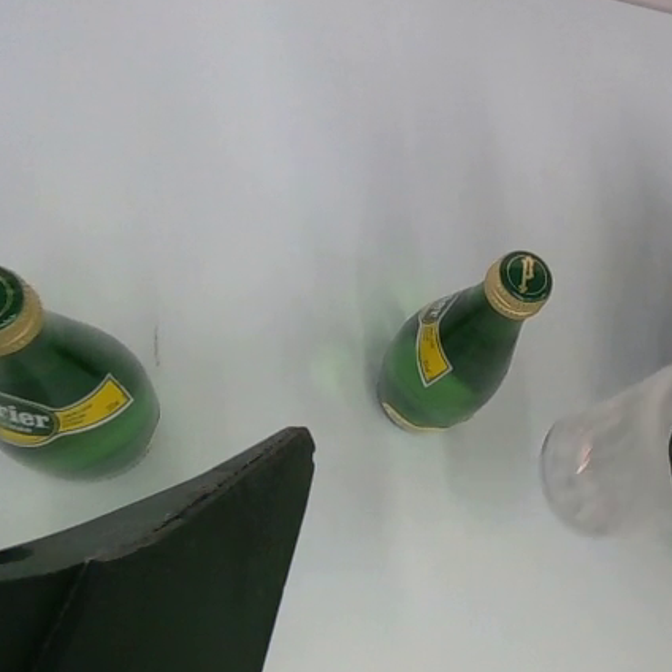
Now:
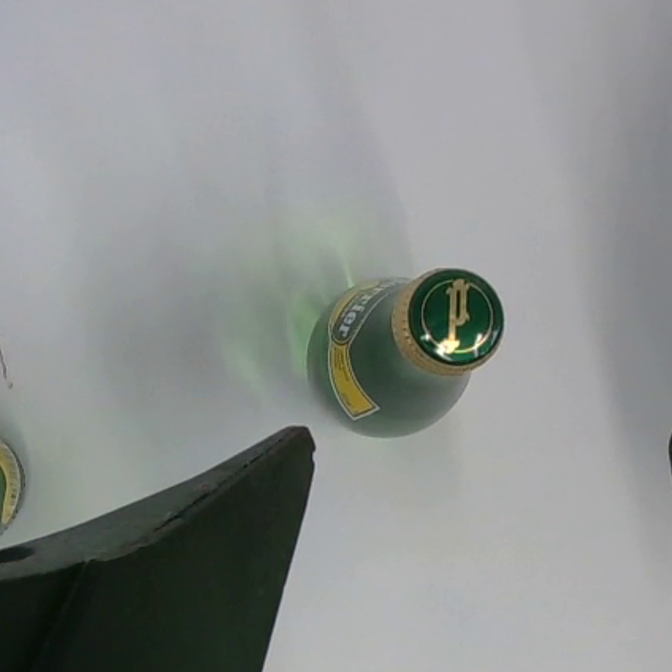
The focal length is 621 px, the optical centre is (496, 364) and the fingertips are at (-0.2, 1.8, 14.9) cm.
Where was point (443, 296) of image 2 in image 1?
[519, 264]
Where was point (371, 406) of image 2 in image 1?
[446, 367]
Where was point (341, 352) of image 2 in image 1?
[431, 328]
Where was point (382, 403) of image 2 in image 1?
[456, 363]
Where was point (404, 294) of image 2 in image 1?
[494, 266]
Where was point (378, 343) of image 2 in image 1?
[464, 314]
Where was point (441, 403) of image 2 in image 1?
[498, 371]
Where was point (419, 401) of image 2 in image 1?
[483, 363]
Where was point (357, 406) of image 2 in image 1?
[434, 370]
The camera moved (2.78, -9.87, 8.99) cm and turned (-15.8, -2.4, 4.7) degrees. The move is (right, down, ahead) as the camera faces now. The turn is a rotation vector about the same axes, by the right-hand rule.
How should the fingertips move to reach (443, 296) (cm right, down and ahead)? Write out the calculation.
Same point in image 1: (519, 264)
Lens distortion: small
With the camera's turn undone = (519, 264) rotated by (15.8, 2.4, -4.7) degrees = (532, 72)
Disparity in y = 72 - 296 = -224 px
Pixels from centre = 72 - 364 = -292 px
Depth = (focal length · move down - pixels from centre · move ahead) / disparity = (621 · (-9.87) - (-292) · 8.99) / (-224) = (-6129.27 - (-2625.08)) / (-224) = -3504.19 / (-224) = 15.6 cm
Right of the camera = (x - centre x) · depth / focal length = (443 - 496) · 15.6 / 621 = -1.3 cm
Down from the camera = (y - centre y) · depth / focal length = (296 - 364) · 15.6 / 621 = -1.7 cm
Offset = (right, down, depth) - fingertips = (-1.3, -1.7, 15.6) - (-0.2, 1.8, 14.9) = (-1.1, -3.5, 0.7) cm
Would closing now pinch that exact spot? no
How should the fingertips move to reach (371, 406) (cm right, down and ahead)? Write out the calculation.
Same point in image 1: (446, 367)
Lens distortion: small
With the camera's turn undone = (446, 367) rotated by (15.8, 2.4, -4.7) degrees = (464, 195)
Disparity in y = 195 - 406 = -211 px
Pixels from centre = 195 - 364 = -169 px
Depth = (focal length · move down - pixels from centre · move ahead) / disparity = (621 · (-9.87) - (-169) · 8.99) / (-211) = (-6129.27 - (-1519.31)) / (-211) = -4609.96 / (-211) = 21.8 cm
Right of the camera = (x - centre x) · depth / focal length = (371 - 496) · 21.8 / 621 = -4.4 cm
Down from the camera = (y - centre y) · depth / focal length = (406 - 364) · 21.8 / 621 = 1.5 cm
Offset = (right, down, depth) - fingertips = (-4.4, 1.5, 21.8) - (-0.2, 1.8, 14.9) = (-4.2, -0.3, 6.9) cm
Would closing now pinch that exact spot? no
